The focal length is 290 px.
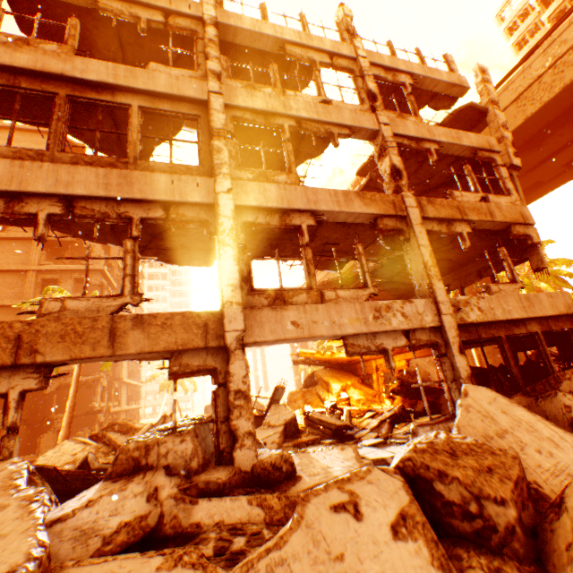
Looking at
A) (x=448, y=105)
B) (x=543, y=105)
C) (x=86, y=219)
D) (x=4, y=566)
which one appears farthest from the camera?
(x=543, y=105)

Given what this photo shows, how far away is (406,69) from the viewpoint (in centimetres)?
1040

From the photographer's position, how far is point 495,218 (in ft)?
29.0

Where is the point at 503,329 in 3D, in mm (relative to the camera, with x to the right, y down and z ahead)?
(5651, 1107, 7457)

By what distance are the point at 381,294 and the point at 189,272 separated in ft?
227

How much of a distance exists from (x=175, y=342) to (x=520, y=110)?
23773 mm

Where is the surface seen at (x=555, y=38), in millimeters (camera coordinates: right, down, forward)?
(14724, -13548, 15680)

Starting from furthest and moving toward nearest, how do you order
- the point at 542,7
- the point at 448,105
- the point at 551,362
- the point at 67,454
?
1. the point at 542,7
2. the point at 448,105
3. the point at 67,454
4. the point at 551,362

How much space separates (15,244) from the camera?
83.0ft

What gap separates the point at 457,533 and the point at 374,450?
3.08 m

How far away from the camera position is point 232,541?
3336 mm

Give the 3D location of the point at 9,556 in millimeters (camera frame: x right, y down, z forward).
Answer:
(-2131, 2076, 2203)

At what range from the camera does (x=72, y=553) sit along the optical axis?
3057mm

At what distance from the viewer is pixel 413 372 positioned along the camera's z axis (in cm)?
1950

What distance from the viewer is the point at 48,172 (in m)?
5.28

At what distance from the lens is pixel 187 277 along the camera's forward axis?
76.4 m

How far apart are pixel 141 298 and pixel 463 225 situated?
868cm

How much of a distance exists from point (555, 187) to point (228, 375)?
3387 cm

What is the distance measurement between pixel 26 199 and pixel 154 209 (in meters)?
2.08

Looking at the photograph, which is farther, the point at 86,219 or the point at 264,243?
the point at 264,243

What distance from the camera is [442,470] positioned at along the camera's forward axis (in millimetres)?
3174

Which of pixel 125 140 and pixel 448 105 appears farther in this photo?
pixel 448 105

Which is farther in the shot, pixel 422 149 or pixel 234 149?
pixel 422 149
